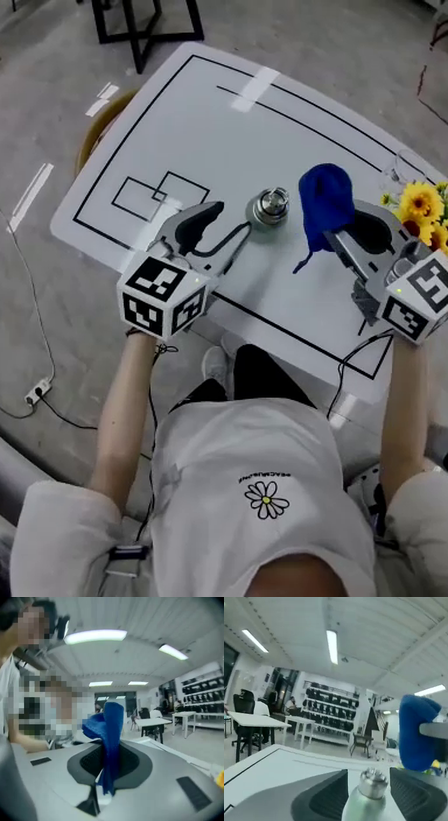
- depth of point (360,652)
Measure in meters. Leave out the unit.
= 2.49
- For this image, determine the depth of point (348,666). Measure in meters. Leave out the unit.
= 3.43
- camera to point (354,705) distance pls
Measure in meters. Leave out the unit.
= 3.60
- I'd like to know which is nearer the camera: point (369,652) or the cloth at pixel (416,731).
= cloth at pixel (416,731)
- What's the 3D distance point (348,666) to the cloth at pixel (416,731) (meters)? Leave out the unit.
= 3.68
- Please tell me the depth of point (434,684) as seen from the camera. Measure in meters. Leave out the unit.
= 2.05
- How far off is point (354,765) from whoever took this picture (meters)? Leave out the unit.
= 0.45
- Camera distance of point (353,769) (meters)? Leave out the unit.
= 0.39
